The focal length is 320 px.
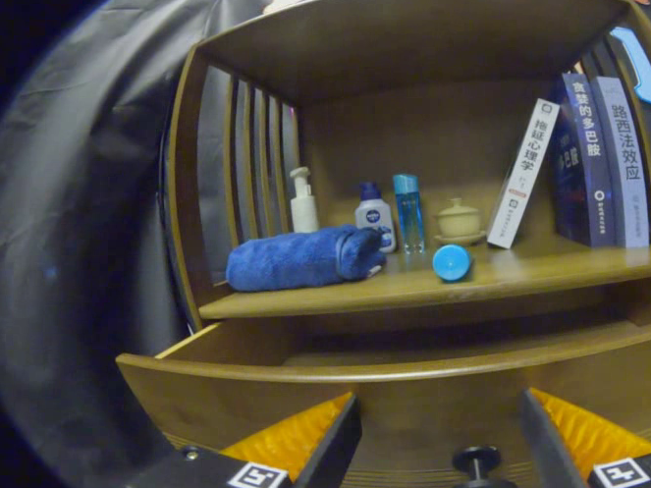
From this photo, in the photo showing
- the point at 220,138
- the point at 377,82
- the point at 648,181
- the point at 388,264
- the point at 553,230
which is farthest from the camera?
the point at 220,138

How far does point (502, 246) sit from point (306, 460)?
1.263 feet

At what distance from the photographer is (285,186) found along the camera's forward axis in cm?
56.3

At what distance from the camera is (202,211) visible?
2.522ft

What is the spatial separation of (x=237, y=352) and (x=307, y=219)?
28.5 centimetres

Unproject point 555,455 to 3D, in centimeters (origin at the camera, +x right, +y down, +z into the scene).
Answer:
(6.5, 7.8, 6.1)

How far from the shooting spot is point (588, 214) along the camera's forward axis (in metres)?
0.279

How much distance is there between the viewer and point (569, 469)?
1.90 inches

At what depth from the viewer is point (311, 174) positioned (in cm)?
64.1

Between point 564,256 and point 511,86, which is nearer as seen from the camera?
point 564,256

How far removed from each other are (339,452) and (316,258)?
23.8 centimetres

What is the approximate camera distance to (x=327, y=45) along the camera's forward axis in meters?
0.395

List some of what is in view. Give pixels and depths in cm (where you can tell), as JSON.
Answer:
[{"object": "drawer", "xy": [458, 380], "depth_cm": 12.6}, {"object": "knob", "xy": [478, 460]}]

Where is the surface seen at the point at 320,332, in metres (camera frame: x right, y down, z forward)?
(-0.014, 0.166, 0.524)

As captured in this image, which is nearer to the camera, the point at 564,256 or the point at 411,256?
the point at 564,256

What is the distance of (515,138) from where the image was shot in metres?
0.495

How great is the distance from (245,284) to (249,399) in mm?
207

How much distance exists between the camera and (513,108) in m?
0.490
